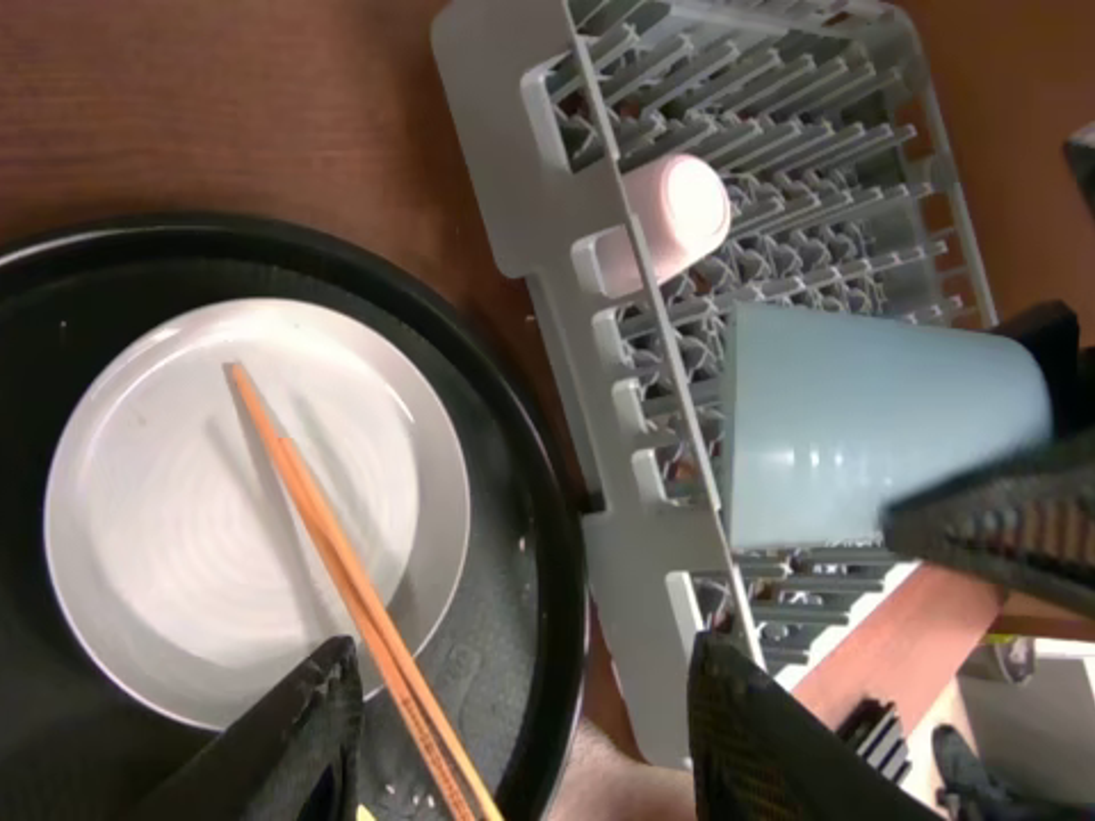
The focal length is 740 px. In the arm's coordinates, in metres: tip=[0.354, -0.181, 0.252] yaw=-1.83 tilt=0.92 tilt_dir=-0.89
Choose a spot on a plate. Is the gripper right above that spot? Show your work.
Plate: pixel (192, 582)
Going straight down, the gripper lands at: (133, 615)
Error right in the image ≈ 0.021 m
Error up in the image ≈ 0.013 m
Image right, in the arm's axes = (cos(yaw), sin(yaw)) = (cos(-1.83), sin(-1.83)) = (-0.256, -0.967)
Image up, in the arm's axes = (-sin(yaw), cos(yaw)) = (0.967, -0.256)
Move = error right * image right + error up * image up = 0.021 * (-0.256, -0.967) + 0.013 * (0.967, -0.256) = (0.007, -0.024) m
Target = tip + move = (0.354, -0.181) + (0.007, -0.024) = (0.361, -0.205) m
Distance to move = sqrt(0.007^2 + (-0.024)^2) = 0.025 m
Lined up (within 0.02 m)? 0.025 >= 0.02, so no
